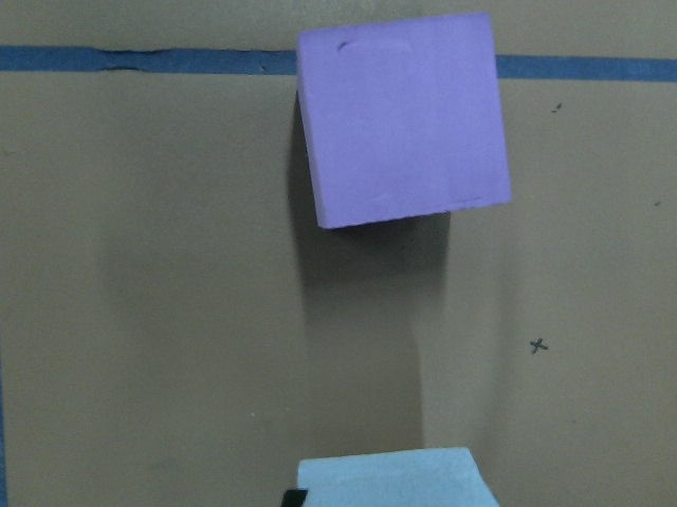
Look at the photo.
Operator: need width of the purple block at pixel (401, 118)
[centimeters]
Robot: ~6.1 centimetres
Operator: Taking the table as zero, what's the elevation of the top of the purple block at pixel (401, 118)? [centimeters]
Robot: ~6.0 centimetres
